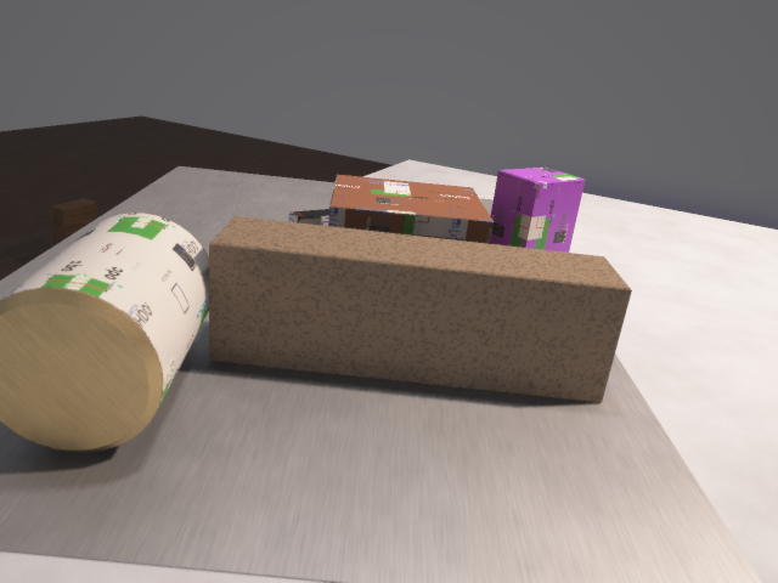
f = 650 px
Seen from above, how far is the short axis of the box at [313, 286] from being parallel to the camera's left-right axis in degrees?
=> 89°
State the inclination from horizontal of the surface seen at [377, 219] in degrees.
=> 90°
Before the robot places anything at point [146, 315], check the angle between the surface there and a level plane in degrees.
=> 50°
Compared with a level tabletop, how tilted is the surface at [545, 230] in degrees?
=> 90°
